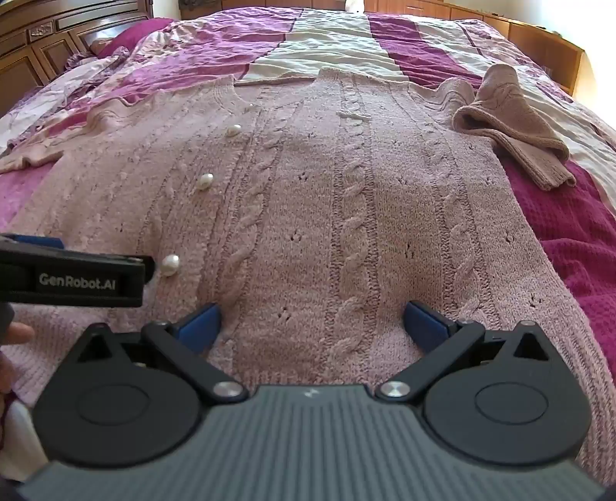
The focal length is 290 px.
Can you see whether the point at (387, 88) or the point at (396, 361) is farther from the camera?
The point at (387, 88).
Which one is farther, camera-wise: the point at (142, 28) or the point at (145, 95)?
The point at (142, 28).
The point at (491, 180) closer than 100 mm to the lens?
No.
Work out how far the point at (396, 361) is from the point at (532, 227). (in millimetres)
137 mm.
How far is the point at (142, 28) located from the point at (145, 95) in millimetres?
1060 mm.
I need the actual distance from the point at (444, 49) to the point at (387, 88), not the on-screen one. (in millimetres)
582 mm.
